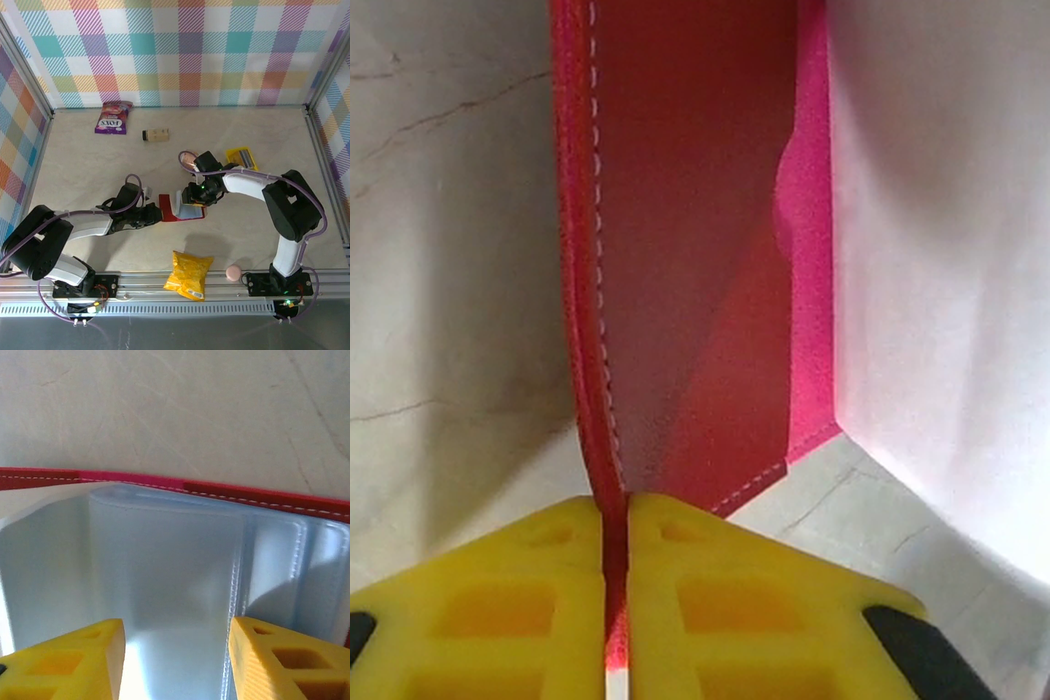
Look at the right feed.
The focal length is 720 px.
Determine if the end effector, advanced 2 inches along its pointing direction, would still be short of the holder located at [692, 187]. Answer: No
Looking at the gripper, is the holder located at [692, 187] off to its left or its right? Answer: right
